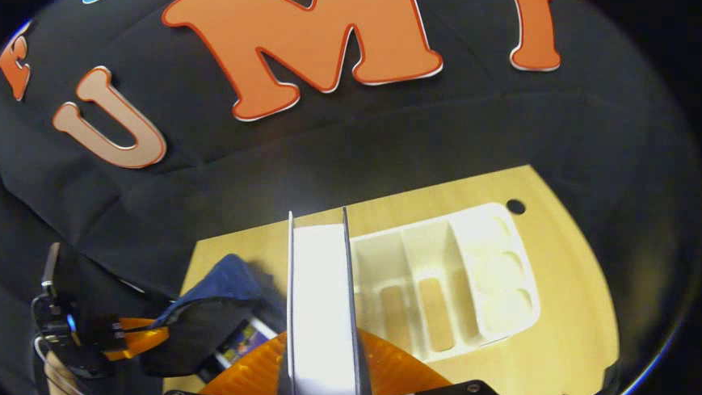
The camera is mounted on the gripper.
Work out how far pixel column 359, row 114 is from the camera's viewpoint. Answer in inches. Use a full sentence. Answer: The z-distance from the camera to pixel column 359, row 114 is 18.2 in.
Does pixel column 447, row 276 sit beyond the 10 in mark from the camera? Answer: Yep
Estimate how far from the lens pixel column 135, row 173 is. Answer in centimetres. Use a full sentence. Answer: Pixel column 135, row 173 sits 47.0 cm from the camera.
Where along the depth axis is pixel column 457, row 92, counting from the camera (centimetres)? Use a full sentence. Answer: In camera coordinates, pixel column 457, row 92 has a depth of 43.4 cm.
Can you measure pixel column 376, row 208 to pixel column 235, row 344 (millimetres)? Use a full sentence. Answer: Measured point to point, pixel column 376, row 208 and pixel column 235, row 344 are 516 mm apart.
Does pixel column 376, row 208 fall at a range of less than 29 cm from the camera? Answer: Nope
